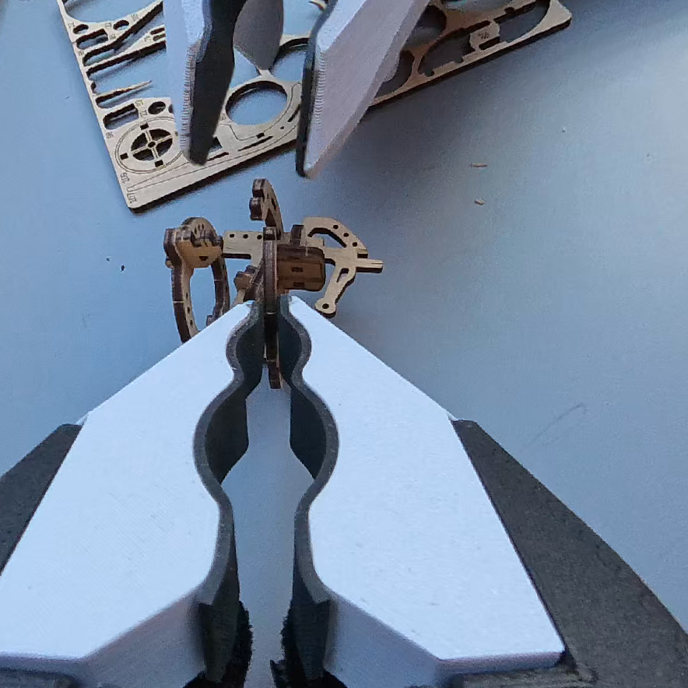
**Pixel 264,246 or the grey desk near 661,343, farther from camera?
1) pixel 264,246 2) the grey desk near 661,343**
2)

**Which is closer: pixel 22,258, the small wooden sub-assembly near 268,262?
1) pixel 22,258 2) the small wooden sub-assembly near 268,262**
2)

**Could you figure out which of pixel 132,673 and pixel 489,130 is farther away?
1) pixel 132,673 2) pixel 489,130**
2)

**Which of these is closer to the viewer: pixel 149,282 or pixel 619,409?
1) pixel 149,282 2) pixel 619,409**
2)

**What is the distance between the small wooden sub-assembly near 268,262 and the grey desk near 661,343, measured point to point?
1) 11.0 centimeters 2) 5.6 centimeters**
1)

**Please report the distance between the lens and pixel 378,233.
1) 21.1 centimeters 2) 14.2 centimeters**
1)

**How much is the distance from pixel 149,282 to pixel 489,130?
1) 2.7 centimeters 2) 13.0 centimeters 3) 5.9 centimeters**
2)

